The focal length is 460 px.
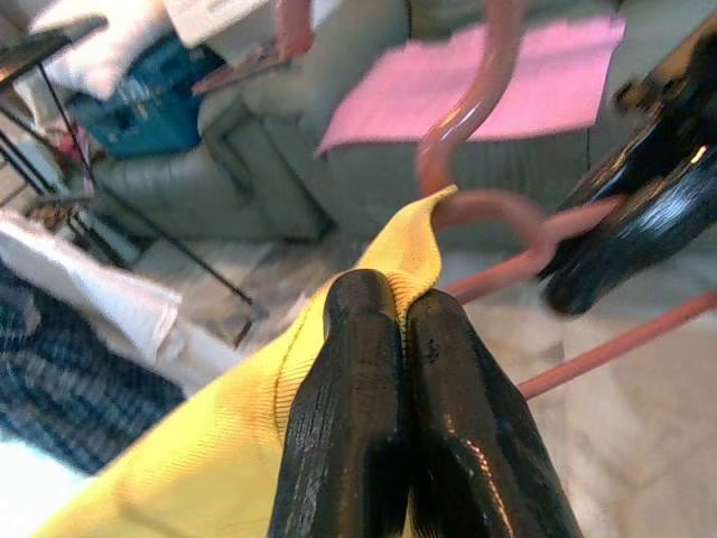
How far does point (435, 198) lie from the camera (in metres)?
0.106

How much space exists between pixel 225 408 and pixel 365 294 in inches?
1.85

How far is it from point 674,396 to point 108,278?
3.152 feet

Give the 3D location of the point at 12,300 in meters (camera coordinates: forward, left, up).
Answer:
(0.565, 0.439, -0.041)

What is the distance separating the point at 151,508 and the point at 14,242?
1.902ft

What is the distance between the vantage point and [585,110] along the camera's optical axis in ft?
2.420

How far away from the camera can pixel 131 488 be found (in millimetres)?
125

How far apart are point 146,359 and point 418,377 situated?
603 mm

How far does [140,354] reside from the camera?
60.2 centimetres

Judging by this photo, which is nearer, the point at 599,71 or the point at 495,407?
the point at 495,407

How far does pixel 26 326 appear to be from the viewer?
55.9 centimetres

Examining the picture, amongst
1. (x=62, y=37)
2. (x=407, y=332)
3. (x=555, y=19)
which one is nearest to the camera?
(x=407, y=332)

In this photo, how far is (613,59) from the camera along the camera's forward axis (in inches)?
31.08

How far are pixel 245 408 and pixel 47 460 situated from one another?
23.82 inches

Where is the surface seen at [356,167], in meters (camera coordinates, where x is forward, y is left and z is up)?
(0.993, 0.011, 0.222)

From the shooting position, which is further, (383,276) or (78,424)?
(78,424)

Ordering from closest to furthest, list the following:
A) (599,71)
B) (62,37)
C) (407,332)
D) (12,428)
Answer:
(407,332), (12,428), (62,37), (599,71)

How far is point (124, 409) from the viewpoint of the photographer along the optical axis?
23.37 inches

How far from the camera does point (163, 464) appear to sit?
0.383 ft

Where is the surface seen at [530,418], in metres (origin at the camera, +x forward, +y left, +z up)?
(0.061, -0.023, -0.020)

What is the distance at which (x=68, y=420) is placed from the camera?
54.8 cm

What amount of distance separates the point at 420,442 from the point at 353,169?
0.976 meters

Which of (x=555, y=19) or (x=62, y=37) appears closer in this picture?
(x=62, y=37)
